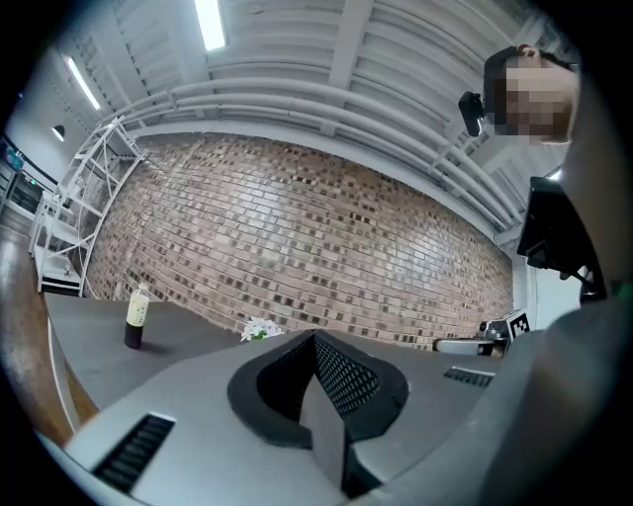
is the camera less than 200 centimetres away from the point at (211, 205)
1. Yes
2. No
1.
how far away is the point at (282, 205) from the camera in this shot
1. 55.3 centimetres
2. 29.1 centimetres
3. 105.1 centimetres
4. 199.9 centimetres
3.
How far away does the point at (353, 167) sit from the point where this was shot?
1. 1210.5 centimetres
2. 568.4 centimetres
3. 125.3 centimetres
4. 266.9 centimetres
3.
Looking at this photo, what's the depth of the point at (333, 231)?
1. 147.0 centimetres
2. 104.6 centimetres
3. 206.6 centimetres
2.
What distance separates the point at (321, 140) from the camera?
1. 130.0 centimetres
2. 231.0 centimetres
1.
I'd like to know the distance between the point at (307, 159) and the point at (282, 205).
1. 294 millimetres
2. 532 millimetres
2.
